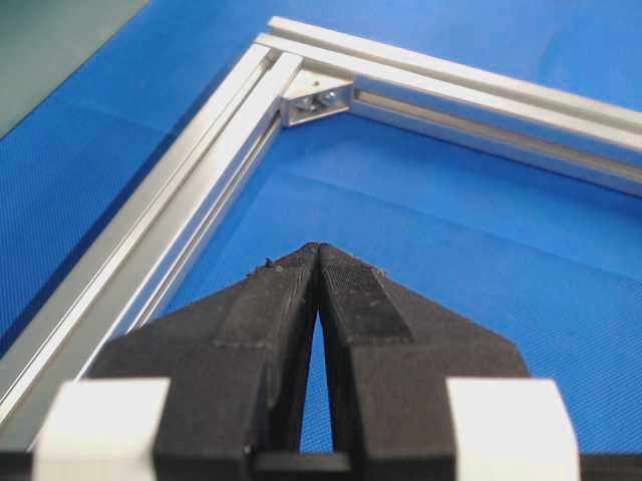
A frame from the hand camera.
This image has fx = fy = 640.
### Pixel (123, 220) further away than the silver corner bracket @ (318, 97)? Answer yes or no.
no

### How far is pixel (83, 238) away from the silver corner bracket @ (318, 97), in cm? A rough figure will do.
14 cm

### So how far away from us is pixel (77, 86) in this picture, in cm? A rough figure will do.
36 cm

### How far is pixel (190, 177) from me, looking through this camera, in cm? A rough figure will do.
28 cm

